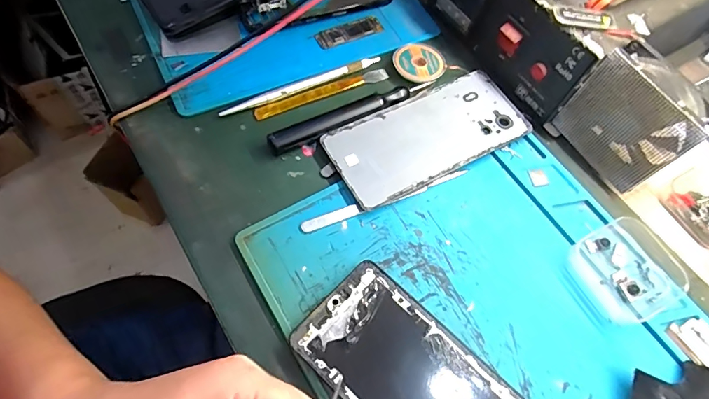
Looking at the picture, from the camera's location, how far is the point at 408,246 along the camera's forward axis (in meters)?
0.300

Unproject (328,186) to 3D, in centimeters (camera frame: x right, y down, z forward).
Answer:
(-1.9, -1.0, 31.7)

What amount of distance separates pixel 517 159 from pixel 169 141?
0.272 meters

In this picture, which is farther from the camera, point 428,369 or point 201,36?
point 201,36

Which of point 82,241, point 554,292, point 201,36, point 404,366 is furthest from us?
point 82,241

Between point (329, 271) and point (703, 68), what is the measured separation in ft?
1.347

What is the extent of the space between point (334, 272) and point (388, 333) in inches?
2.12

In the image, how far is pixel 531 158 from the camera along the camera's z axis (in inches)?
13.45

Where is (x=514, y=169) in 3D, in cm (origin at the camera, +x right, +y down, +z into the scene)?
(12.6, -2.4, 33.5)

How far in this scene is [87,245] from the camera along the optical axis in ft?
3.441

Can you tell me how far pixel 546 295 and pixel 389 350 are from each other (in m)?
0.116

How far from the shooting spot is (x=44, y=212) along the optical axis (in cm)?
106.8

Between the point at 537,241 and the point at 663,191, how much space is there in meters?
0.125

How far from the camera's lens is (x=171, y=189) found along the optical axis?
1.010 ft

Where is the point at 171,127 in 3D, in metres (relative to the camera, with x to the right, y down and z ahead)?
(-0.142, -0.056, 0.330)

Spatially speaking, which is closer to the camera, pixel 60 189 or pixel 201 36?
pixel 201 36

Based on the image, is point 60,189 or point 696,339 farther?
point 60,189

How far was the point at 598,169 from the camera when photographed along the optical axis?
0.342 m

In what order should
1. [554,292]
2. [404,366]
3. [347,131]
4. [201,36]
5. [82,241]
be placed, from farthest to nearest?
[82,241] → [201,36] → [347,131] → [554,292] → [404,366]

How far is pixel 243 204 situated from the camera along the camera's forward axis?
0.997ft

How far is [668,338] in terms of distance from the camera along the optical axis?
0.920ft

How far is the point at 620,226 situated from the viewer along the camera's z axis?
1.018 feet

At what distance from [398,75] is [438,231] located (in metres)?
0.142
